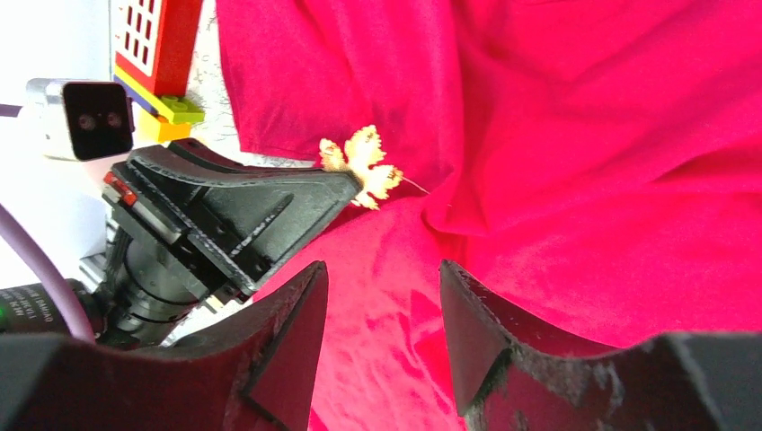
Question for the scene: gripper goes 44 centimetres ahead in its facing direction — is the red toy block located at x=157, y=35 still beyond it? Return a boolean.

false

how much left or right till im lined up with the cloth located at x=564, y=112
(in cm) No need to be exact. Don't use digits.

right by ten centimetres

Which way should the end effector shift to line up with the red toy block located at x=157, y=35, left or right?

left

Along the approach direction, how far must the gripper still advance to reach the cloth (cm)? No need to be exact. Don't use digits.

nine centimetres

